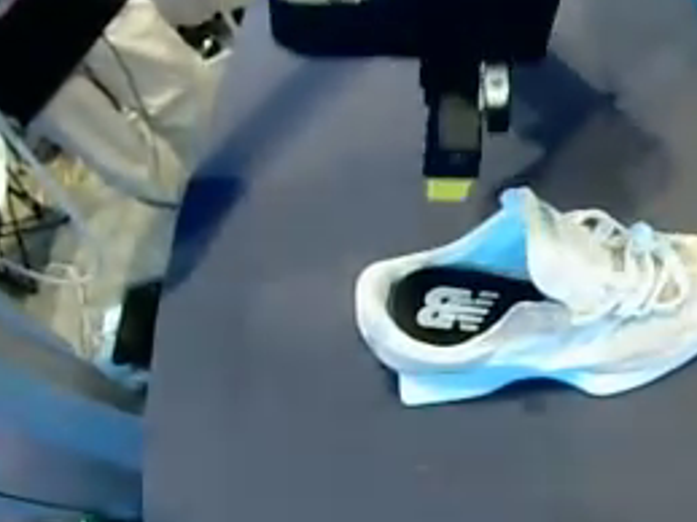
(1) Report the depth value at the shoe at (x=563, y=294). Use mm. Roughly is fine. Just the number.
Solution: 314
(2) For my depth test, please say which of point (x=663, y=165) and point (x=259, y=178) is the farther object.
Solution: point (x=259, y=178)
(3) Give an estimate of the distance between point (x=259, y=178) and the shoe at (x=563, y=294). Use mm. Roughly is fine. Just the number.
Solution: 425
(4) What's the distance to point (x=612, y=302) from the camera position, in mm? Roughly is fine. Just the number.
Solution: 335
